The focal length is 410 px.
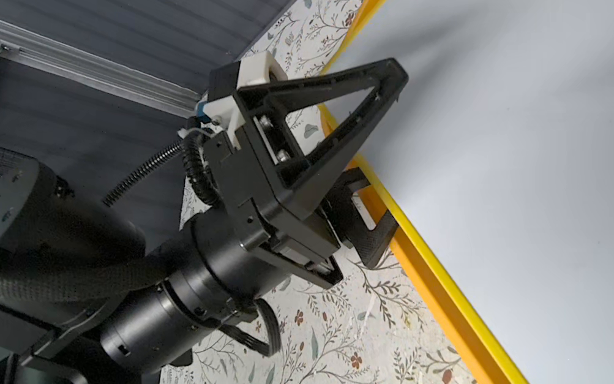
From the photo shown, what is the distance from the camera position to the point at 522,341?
0.555ft

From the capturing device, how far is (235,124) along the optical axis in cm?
21.9

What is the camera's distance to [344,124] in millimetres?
191

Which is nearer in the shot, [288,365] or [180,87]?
[288,365]

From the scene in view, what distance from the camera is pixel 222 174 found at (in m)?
0.205

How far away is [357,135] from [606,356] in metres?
0.130

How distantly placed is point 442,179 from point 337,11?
374mm

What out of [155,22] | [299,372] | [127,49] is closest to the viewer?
[299,372]

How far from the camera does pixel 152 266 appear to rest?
21.4 centimetres

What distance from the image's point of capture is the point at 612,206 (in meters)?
0.155

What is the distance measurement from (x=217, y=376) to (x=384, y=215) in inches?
18.15

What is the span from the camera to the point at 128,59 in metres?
0.855

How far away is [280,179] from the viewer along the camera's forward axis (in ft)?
0.625

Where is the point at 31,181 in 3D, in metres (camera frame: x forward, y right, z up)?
(0.186, -0.113, 0.004)

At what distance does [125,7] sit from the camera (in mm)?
728

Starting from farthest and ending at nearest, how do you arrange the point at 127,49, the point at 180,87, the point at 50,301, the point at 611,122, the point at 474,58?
the point at 180,87 > the point at 127,49 > the point at 474,58 > the point at 50,301 > the point at 611,122

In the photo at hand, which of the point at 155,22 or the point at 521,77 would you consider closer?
the point at 521,77

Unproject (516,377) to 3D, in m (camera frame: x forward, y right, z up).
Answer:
(0.169, 0.091, -0.075)

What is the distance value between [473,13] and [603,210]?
0.134 meters

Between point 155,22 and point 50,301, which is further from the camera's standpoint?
point 155,22

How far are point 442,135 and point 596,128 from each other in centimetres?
7.8

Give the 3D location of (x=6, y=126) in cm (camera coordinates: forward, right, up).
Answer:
(79.4, -52.3, 10.7)

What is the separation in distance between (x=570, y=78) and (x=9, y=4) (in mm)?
860
